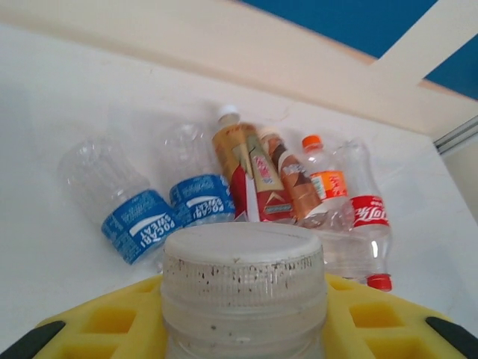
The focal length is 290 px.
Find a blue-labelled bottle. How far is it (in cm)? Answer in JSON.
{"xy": [113, 194], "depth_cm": 26.2}
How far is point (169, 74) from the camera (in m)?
0.448
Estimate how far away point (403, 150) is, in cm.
65.2
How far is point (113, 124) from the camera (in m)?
0.362
